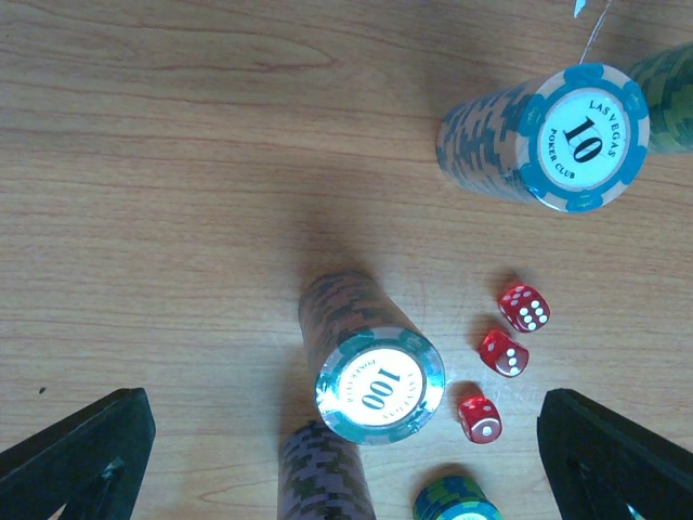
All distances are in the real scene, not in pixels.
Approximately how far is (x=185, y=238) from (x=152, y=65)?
2.63 inches

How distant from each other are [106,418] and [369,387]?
0.070m

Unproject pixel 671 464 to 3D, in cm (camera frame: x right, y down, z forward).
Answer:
(4.7, 2.9, 5.9)

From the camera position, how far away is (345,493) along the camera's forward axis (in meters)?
0.160

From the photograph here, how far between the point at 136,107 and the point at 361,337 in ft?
0.403

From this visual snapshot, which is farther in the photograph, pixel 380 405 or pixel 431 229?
pixel 431 229

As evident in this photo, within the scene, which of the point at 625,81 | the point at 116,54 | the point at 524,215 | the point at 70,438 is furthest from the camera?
the point at 524,215

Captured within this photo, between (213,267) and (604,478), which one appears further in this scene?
(213,267)

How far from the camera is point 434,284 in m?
0.193

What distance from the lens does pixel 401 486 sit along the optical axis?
0.710 ft

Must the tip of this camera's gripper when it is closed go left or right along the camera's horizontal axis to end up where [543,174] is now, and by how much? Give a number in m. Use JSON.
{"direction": "right", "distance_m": 0.055}

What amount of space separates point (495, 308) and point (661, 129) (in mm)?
95

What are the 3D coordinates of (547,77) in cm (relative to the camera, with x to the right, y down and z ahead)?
(5.5, -5.0, 11.3)

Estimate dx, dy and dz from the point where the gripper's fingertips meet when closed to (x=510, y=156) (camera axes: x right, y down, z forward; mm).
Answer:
(46, -64, 22)

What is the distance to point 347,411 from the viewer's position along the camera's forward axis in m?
0.125

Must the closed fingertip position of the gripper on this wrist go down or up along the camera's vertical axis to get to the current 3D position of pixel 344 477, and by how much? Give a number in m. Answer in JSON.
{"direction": "down", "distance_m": 0.052}

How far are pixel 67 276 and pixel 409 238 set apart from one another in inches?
5.65

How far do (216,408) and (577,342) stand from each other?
0.178 m

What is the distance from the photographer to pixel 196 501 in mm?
203

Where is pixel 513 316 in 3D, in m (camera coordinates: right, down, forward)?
(0.076, 0.024, 0.188)

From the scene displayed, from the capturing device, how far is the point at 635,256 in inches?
7.97

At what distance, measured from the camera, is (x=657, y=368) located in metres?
0.220

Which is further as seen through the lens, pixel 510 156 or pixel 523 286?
pixel 523 286

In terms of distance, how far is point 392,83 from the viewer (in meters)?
0.170

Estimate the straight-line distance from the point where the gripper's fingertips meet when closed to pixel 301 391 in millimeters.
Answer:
107

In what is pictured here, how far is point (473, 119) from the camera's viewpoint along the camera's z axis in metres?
0.143

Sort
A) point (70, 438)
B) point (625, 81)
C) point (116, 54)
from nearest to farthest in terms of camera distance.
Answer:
point (70, 438), point (625, 81), point (116, 54)
